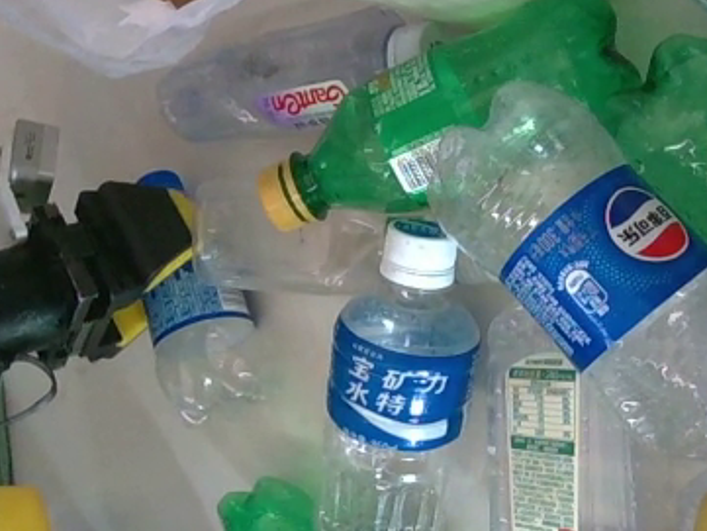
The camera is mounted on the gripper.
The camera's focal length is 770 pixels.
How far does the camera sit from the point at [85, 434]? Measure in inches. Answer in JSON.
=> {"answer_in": 23.1}
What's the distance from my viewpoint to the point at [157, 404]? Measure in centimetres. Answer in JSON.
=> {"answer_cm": 52.9}
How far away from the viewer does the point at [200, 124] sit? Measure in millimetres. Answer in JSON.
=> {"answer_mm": 436}
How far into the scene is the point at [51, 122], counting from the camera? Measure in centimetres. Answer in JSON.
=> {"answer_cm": 61.9}
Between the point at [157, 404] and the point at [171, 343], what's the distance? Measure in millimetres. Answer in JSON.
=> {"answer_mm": 121}
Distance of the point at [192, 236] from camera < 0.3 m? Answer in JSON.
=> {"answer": false}
